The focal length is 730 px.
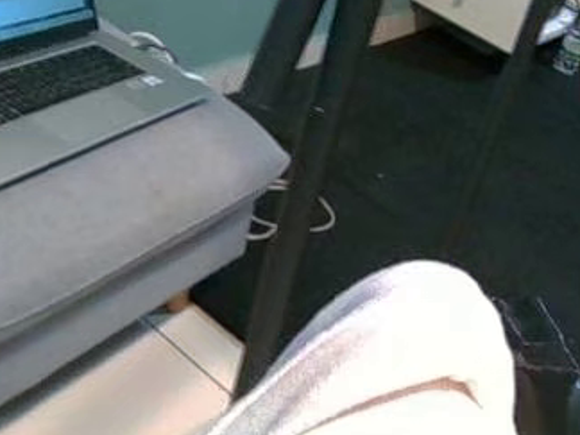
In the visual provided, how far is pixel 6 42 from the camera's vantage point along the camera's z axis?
0.99m

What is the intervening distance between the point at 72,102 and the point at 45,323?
27.2 cm

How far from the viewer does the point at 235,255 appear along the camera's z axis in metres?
1.11

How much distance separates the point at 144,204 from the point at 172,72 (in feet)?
0.82

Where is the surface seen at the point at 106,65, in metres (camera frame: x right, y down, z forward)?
(-0.238, -0.200, 1.005)

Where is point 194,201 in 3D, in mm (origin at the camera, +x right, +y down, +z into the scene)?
(-111, -19, 893)

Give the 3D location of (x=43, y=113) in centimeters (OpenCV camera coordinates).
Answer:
(-28.4, -12.1, 90.1)

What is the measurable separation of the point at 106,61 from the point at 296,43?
2.603ft

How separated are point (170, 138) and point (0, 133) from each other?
0.616 feet

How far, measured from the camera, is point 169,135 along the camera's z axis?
93.5 centimetres

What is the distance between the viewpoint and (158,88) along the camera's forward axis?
98.9 cm

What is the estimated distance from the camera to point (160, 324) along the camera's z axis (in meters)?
1.19

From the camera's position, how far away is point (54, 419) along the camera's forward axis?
1.03 metres

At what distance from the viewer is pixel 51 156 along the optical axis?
0.85m

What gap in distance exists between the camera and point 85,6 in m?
1.07

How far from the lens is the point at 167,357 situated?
1140mm

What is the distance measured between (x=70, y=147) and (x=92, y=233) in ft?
0.38
